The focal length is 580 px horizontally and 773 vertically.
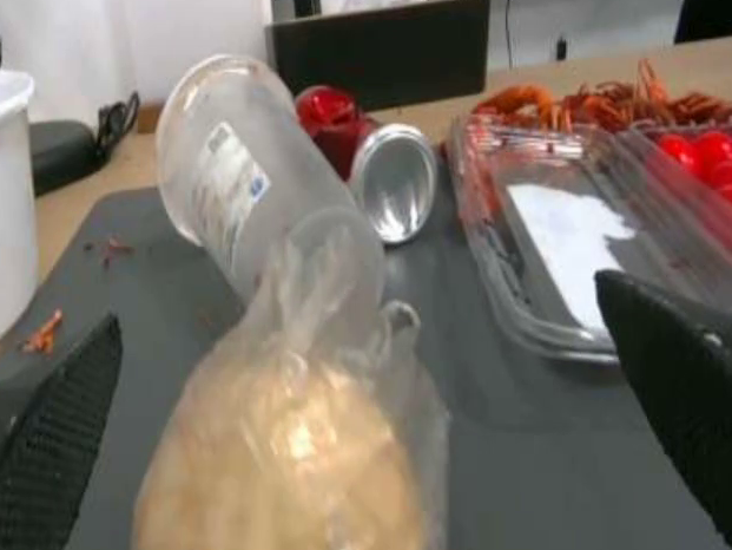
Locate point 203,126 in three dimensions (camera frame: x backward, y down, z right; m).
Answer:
(-0.288, -0.057, -0.084)

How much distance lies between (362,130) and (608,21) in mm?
2913

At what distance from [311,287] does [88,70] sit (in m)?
0.603

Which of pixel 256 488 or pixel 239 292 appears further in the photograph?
pixel 239 292

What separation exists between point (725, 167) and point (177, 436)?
12.29 inches

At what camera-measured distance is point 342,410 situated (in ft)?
0.460

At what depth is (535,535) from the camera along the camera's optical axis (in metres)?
0.180

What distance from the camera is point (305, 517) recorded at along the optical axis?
0.402 feet

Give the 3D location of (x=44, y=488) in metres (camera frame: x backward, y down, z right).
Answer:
(-0.083, 0.024, -0.049)

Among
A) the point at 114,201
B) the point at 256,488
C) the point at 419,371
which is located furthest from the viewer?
the point at 114,201

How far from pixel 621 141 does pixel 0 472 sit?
0.365 meters

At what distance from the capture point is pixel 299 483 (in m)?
0.124

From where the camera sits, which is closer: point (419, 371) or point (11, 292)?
point (419, 371)

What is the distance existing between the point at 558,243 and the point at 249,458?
0.659 ft

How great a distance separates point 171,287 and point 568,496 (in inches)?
8.83

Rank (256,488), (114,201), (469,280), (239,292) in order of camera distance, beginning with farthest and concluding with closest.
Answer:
(114,201) > (469,280) > (239,292) > (256,488)

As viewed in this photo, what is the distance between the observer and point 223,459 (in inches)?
4.92

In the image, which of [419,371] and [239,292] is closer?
[419,371]

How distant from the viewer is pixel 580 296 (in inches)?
9.72

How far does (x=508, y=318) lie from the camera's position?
8.58 inches

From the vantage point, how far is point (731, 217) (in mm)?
269

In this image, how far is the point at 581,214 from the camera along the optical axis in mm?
313

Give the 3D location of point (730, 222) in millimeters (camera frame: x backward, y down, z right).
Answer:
(-267, -17, 158)
